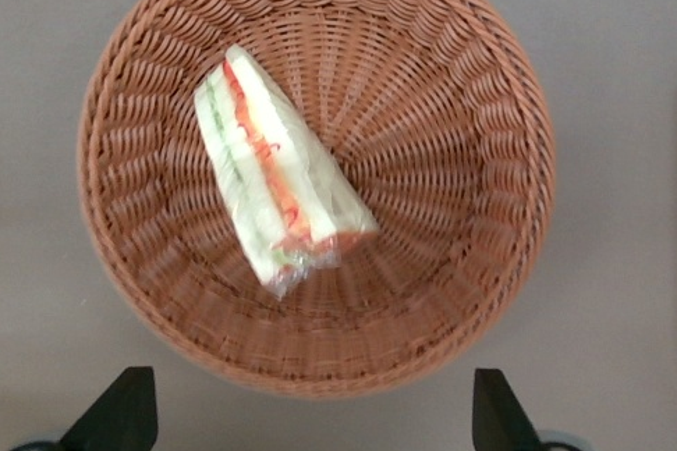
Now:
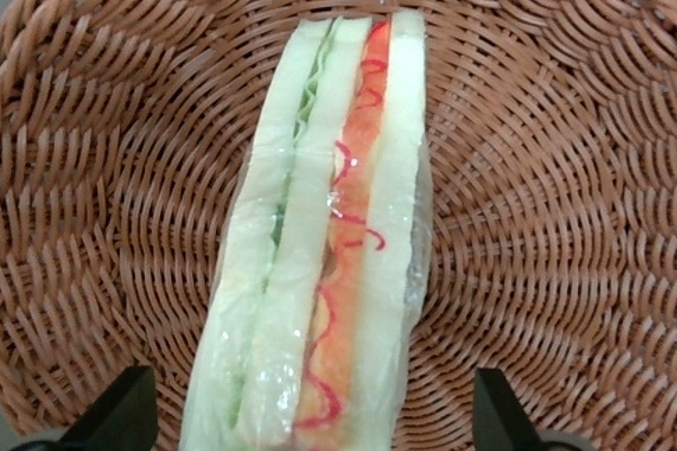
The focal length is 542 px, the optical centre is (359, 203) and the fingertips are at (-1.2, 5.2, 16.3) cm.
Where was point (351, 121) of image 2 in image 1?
[236, 111]
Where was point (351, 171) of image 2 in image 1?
[249, 130]
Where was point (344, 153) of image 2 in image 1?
[242, 126]
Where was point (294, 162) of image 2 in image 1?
[227, 145]
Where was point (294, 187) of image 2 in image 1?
[233, 154]
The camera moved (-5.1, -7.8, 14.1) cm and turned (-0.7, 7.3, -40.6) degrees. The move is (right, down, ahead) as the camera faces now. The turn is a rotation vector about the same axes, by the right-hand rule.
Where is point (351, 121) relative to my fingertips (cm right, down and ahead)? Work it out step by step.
Match in image 1: (236, 111)
Lens distortion: small
Corrected for the turn = (236, 111) rotated by (0.7, -7.3, 40.6) degrees = (262, 18)
Parallax in y = 18 − 121 = -103 px
Pixels from centre = 18 − 203 = -185 px
Depth = (focal length × move down − pixels from centre × move ahead) ÷ parallax = (542 × (-7.8) − (-185) × 14.1) ÷ (-103) = (-4227.6 − (-2608.5)) ÷ (-103) = -1619.1 ÷ (-103) = 15.7 cm
Right of the camera = (x − centre x) × depth ÷ focal length = (351 − 359) × 15.7 ÷ 542 = -0.2 cm
Down from the camera = (y − centre y) × depth ÷ focal length = (121 − 203) × 15.7 ÷ 542 = -2.4 cm
From the fingertips = (right, down, depth) − fingertips = (-0.2, -2.4, 15.7) − (-1.2, 5.2, 16.3) = (1.0, -7.6, -0.6) cm
Would the fingertips close on that exact spot? no
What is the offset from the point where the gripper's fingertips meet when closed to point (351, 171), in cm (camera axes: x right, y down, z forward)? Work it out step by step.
Match in image 1: (249, 130)
Lens distortion: small
Corrected for the turn = (249, 130) rotated by (0.7, -7.3, 40.6) degrees = (260, 42)
Parallax in y = 42 − 171 = -129 px
Pixels from centre = 42 − 203 = -161 px
Depth = (focal length × move down − pixels from centre × move ahead) ÷ parallax = (542 × (-7.8) − (-161) × 14.1) ÷ (-129) = (-4227.6 − (-2270.1)) ÷ (-129) = -1957.5 ÷ (-129) = 15.2 cm
Right of the camera = (x − centre x) × depth ÷ focal length = (351 − 359) × 15.2 ÷ 542 = -0.2 cm
Down from the camera = (y − centre y) × depth ÷ focal length = (171 − 203) × 15.2 ÷ 542 = -0.9 cm
From the fingertips = (right, down, depth) − fingertips = (-0.2, -0.9, 15.2) − (-1.2, 5.2, 16.3) = (1.0, -6.1, -1.1) cm
Would the fingertips close on that exact spot? no
